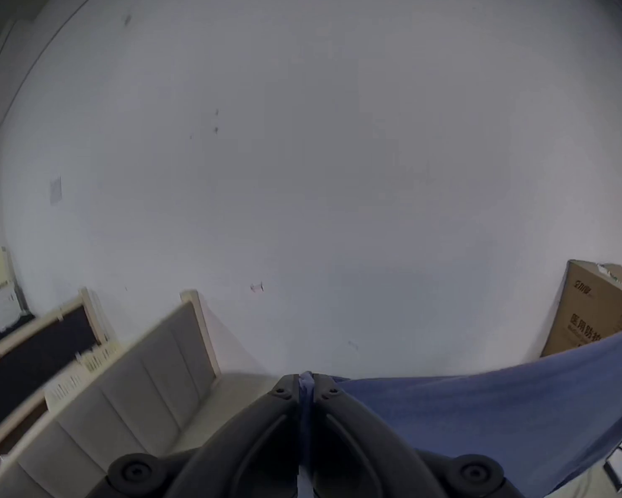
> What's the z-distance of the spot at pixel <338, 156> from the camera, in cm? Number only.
66.0
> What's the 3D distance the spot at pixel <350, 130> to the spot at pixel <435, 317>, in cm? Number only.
65.9
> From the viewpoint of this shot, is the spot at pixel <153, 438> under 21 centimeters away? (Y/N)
N
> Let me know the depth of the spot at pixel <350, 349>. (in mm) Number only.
800
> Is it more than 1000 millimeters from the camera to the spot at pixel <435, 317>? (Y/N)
N
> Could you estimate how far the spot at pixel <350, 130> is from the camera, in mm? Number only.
636
